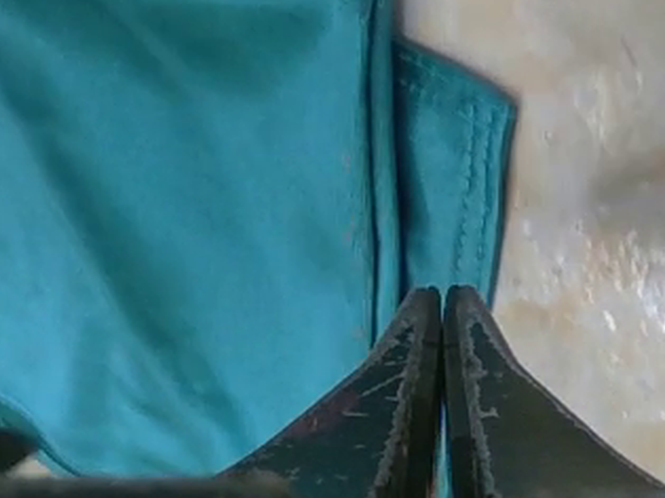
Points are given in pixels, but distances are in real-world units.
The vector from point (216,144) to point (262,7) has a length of 4.9 centimeters.
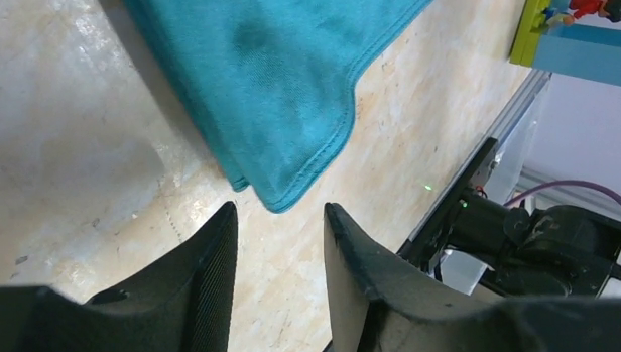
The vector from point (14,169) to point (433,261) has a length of 42.0 centimeters.
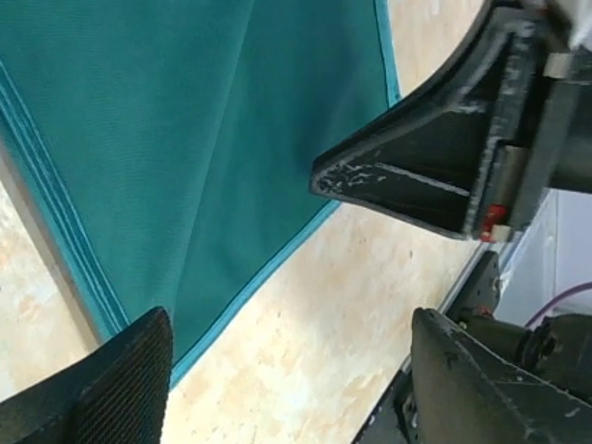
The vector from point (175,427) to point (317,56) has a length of 19.5 centimeters.
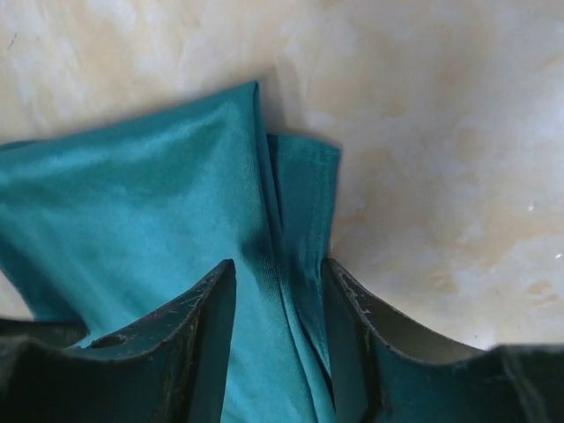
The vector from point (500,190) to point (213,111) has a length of 10.0 centimeters.
